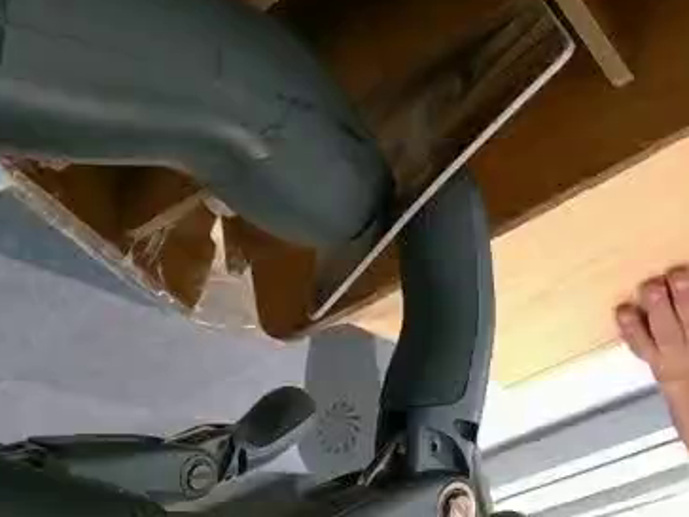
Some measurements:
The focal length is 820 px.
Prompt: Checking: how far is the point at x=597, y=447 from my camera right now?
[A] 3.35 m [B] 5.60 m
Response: [A]

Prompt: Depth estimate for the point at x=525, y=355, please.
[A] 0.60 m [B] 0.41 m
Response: [A]

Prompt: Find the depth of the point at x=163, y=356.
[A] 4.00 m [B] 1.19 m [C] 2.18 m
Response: [C]

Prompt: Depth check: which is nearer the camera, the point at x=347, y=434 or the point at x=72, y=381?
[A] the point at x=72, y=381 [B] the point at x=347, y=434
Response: [B]

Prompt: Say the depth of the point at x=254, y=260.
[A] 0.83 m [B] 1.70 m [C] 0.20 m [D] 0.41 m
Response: [C]

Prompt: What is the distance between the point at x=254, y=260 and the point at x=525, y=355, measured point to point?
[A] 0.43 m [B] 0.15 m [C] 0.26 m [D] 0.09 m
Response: [A]

